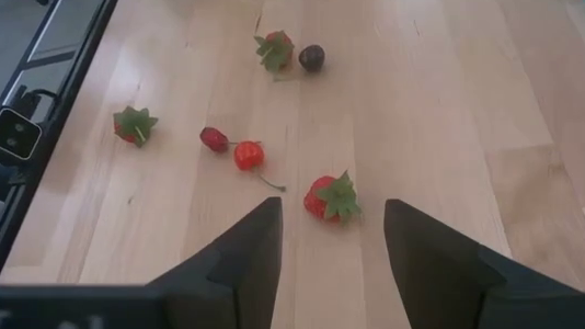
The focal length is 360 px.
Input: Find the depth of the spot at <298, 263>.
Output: The depth is 252 millimeters.
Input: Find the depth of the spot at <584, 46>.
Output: The depth is 273 millimeters.
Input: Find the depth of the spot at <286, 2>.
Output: The depth is 405 millimeters.
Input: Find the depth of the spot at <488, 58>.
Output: The depth is 293 millimeters.
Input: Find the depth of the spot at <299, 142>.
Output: The depth is 304 millimeters.
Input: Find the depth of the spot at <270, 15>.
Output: The depth is 401 millimeters.
